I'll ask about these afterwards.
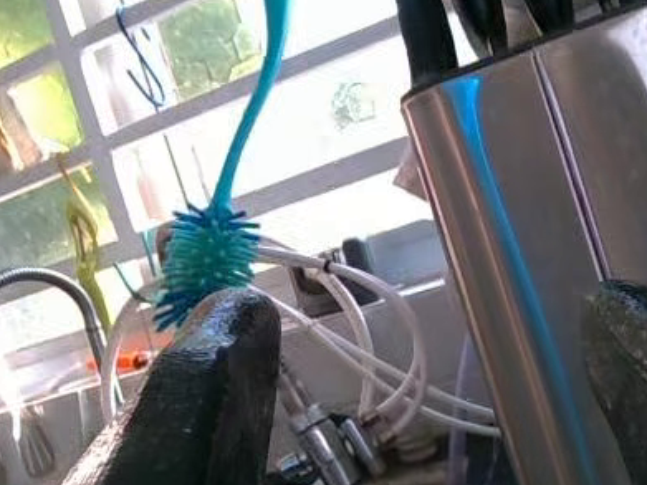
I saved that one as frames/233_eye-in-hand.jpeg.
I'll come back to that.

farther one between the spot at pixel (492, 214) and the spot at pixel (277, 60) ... the spot at pixel (277, 60)
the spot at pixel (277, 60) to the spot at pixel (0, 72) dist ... 35 centimeters
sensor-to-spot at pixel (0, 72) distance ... 69 centimeters
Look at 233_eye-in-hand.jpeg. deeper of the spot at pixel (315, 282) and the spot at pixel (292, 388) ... the spot at pixel (315, 282)
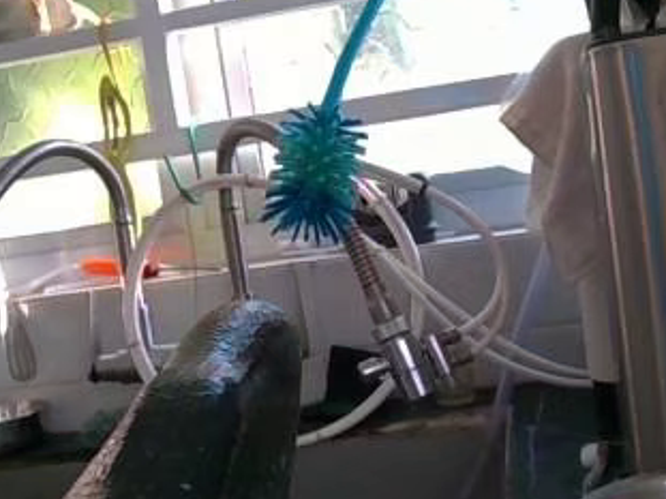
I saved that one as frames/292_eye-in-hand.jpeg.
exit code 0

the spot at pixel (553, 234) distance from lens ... 54 centimeters
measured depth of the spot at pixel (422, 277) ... 69 centimeters
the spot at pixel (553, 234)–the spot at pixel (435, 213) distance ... 20 centimeters
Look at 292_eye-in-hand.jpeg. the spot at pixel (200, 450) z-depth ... 7 centimeters
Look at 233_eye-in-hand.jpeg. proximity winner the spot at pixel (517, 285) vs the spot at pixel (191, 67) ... the spot at pixel (517, 285)
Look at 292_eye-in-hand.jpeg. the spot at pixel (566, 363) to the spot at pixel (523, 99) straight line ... 21 centimeters
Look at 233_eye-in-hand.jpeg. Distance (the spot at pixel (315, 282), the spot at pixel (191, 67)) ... 24 centimeters
